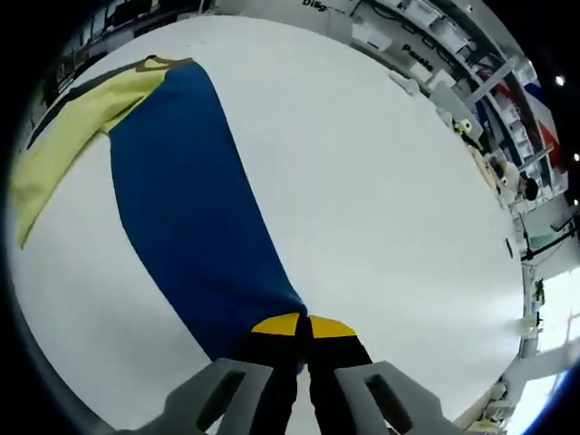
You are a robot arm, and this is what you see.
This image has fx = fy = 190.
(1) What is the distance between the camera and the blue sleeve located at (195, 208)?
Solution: The estimated depth of the blue sleeve located at (195, 208) from the camera is 12.6 centimeters.
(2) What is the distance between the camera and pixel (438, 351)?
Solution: From the viewpoint of this photo, pixel (438, 351) is 15.8 centimeters away.
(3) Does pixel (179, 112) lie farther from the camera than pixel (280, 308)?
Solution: Yep
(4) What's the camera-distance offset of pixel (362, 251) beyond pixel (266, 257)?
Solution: The range offset of pixel (362, 251) beyond pixel (266, 257) is 3.3 centimeters.
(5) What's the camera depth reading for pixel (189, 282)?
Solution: From where the picture was taken, pixel (189, 282) is about 10.9 centimeters away.
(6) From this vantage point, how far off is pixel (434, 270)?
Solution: The distance between the camera and pixel (434, 270) comes out to 19.6 centimeters.
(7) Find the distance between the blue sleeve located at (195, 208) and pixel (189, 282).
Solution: In the real scene, the blue sleeve located at (195, 208) and pixel (189, 282) are separated by 5.3 centimeters, point to point.
